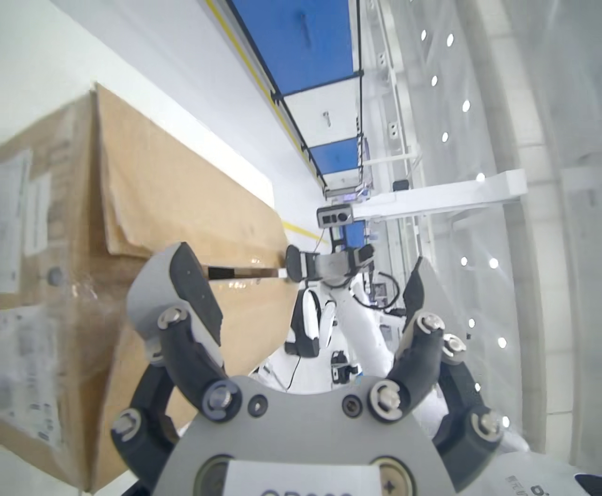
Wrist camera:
[INFO] greater camera distance (the cardboard located at (178, 187), the spot at (338, 166)): the spot at (338, 166)
[INFO] camera-to-spot at (77, 428) distance: 11.1 centimeters
[INFO] estimated 3D distance, the spot at (235, 211) to the spot at (196, 328): 21.4 centimeters
[INFO] farther from camera (the spot at (235, 211) vs the spot at (146, 205)): the spot at (235, 211)
[INFO] the spot at (196, 328) z-depth: 7.7 centimeters
[INFO] distance camera to the spot at (108, 254): 13.5 centimeters
[INFO] range to the spot at (532, 183): 417.4 centimeters
